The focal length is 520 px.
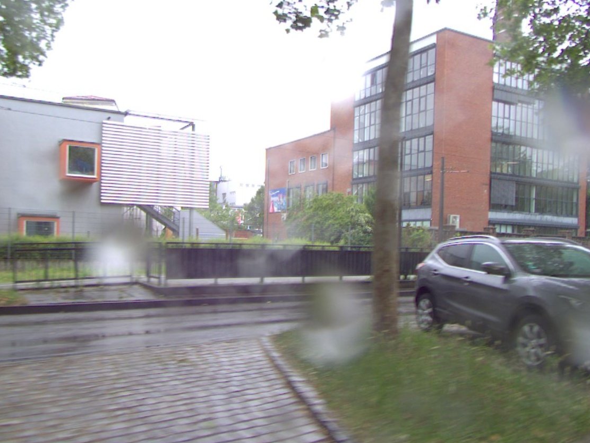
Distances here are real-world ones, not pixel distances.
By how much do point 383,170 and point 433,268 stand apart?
9.72 feet

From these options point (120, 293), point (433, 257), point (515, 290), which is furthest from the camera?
point (120, 293)

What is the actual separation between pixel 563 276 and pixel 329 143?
4846 cm

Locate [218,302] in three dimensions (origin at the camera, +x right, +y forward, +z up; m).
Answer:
(-1.91, 12.76, -1.93)

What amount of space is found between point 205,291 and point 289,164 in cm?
4918

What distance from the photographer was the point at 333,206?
118ft

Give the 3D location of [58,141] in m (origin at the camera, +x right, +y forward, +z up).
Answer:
(-11.33, 23.90, 3.74)

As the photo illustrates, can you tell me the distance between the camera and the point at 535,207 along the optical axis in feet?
164

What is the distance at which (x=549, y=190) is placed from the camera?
5589cm

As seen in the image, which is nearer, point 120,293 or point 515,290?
point 515,290

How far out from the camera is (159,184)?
2718 centimetres

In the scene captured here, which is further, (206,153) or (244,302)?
(206,153)

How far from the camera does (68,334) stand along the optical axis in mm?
11567

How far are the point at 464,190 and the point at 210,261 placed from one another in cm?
3564

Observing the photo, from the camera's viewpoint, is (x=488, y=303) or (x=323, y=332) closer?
(x=323, y=332)

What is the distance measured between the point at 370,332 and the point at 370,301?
0.62m

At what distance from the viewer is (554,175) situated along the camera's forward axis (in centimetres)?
5148

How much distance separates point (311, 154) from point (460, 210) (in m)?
22.4

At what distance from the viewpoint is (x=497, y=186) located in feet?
155

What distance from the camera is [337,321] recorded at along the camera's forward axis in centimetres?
678

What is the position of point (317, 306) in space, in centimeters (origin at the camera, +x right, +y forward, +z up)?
(31, 773, -119)

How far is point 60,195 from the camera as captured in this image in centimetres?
2441

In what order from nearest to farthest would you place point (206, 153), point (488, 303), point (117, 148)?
point (488, 303)
point (117, 148)
point (206, 153)
